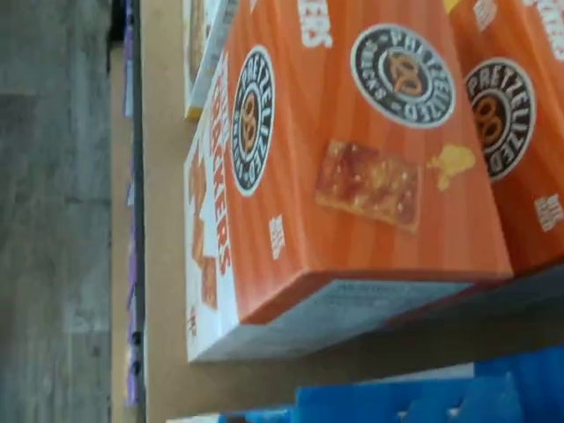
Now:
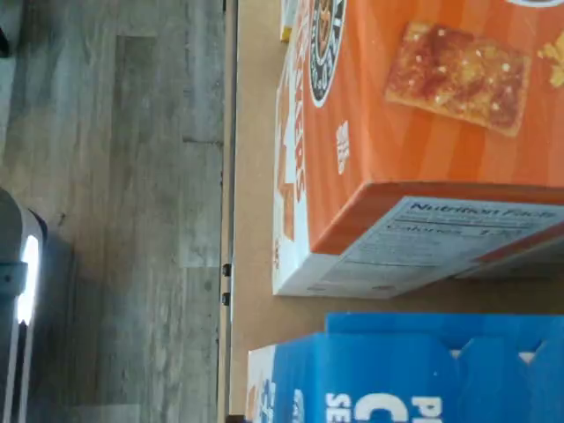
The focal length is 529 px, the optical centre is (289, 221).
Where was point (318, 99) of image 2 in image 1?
[245, 188]
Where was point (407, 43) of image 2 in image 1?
[329, 157]
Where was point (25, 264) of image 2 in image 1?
out of view
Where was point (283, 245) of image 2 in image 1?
[202, 314]
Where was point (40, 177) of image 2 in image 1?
out of view
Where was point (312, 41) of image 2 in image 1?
[234, 137]
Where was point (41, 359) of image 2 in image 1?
out of view
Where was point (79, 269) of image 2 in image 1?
out of view
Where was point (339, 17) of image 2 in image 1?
[267, 127]
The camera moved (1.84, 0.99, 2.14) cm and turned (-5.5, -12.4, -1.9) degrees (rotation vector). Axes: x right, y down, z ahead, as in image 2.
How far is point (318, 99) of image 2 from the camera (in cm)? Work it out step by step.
Same point in image 1: (245, 188)
Lens distortion: small
Corrected for the turn = (245, 188) rotated by (5.5, 12.4, 1.9) degrees = (362, 136)
Shift in x = 362 − 318 = 44 px
Pixels from centre = 362 − 289 = 73 px
Depth = (focal length × move right − pixels from centre × move ahead) / shift = (529 × 1.84 − 73 × 2.14) / 44 = (973.36 − 156.22) / 44 = 817.14 / 44 = 18.6 cm
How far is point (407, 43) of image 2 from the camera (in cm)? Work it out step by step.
Same point in image 1: (329, 157)
Lens distortion: small
Corrected for the turn = (329, 157) rotated by (5.5, 12.4, 1.9) degrees = (453, 104)
Shift in y = 104 − 43 = 61 px
Pixels from centre = 104 − 221 = -117 px
Depth = (focal length × move down − pixels from centre × move ahead) / shift = (529 × 0.99 − (-117) × 2.14) / 61 = (523.71 − (-250.38)) / 61 = 774.09 / 61 = 12.7 cm
